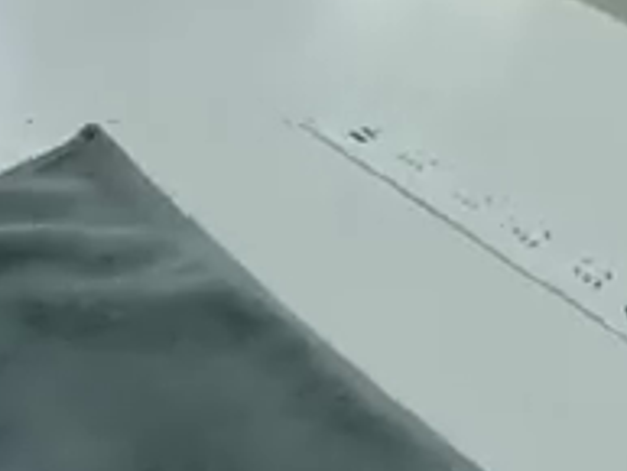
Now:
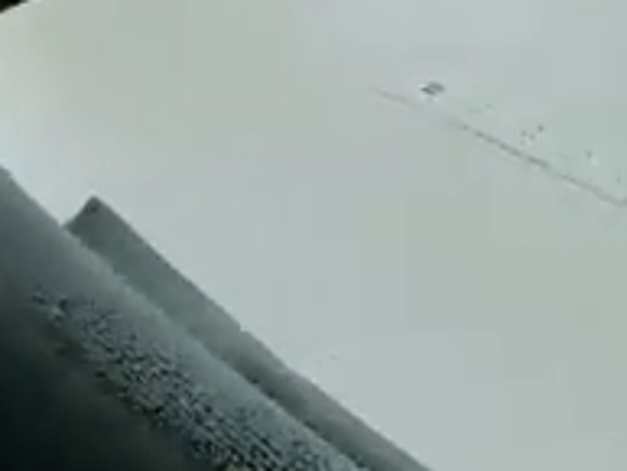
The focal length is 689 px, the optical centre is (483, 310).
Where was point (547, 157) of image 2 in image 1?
[495, 235]
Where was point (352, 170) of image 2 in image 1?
[248, 220]
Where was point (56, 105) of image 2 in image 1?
out of view
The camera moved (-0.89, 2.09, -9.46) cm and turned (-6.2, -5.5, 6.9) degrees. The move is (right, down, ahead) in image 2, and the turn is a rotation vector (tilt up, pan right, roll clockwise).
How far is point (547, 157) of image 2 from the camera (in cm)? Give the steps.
Same point in image 1: (495, 235)
Lens distortion: small
Corrected for the turn = (495, 235) rotated by (6.2, 5.5, -6.9) degrees = (548, 153)
Parallax in y = 153 − 157 = -4 px, too small to triangulate
Depth ≈ 46.5 cm
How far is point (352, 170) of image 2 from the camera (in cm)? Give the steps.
Same point in image 1: (248, 220)
Lens distortion: too large to triangulate
Depth ≈ 42.2 cm
